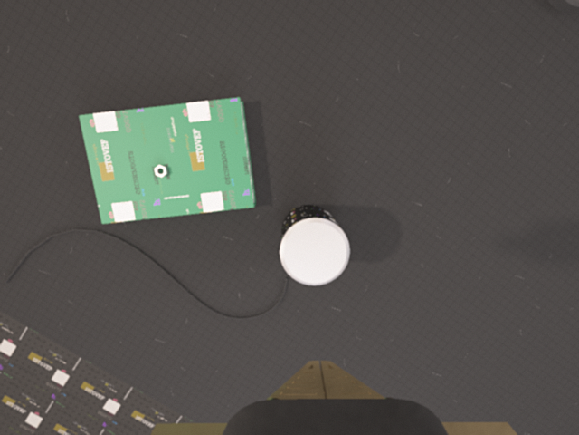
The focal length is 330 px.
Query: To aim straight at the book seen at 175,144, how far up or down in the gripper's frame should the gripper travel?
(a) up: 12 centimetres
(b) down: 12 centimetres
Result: a
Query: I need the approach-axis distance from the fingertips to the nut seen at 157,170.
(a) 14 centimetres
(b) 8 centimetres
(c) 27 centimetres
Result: c
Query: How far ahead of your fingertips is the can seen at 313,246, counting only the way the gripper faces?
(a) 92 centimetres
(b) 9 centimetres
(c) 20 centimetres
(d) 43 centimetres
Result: c
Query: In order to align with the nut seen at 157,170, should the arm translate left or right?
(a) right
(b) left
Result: b
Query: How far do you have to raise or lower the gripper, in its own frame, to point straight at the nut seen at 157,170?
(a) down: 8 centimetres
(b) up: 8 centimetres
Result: b
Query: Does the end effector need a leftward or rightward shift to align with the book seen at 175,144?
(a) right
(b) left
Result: b
